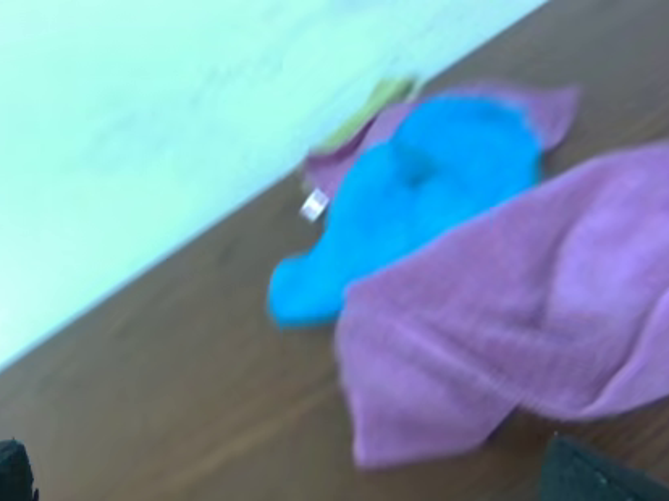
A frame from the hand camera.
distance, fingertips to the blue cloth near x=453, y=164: 12.0 inches
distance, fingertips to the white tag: 17.4 inches
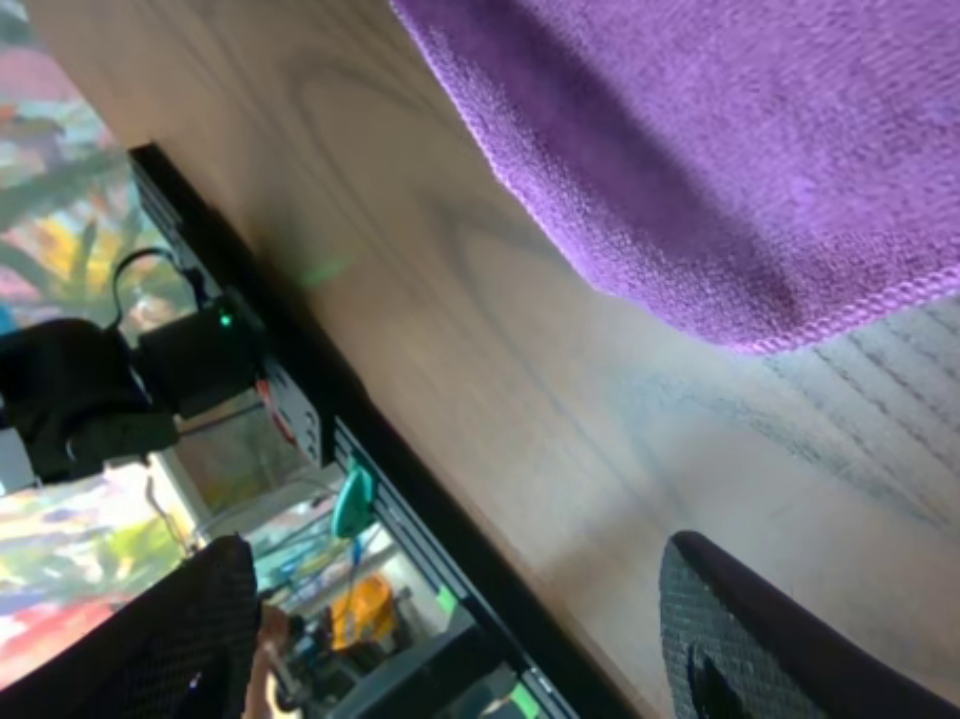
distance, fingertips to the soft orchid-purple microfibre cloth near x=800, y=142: 4.4 inches
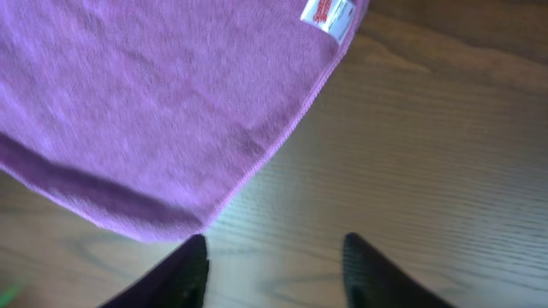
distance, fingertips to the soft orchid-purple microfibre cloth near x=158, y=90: 6.0 inches
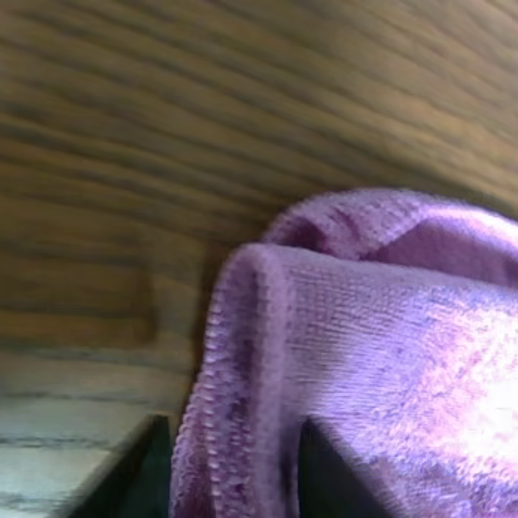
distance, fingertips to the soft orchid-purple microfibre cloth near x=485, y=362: 3.3 inches
